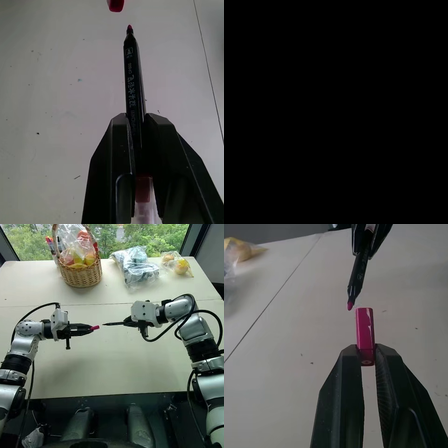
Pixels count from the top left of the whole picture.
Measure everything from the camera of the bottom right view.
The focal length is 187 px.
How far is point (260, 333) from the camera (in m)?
0.25
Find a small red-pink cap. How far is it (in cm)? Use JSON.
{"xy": [365, 331], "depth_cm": 9.8}
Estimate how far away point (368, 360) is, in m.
0.10
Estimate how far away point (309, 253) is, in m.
0.45
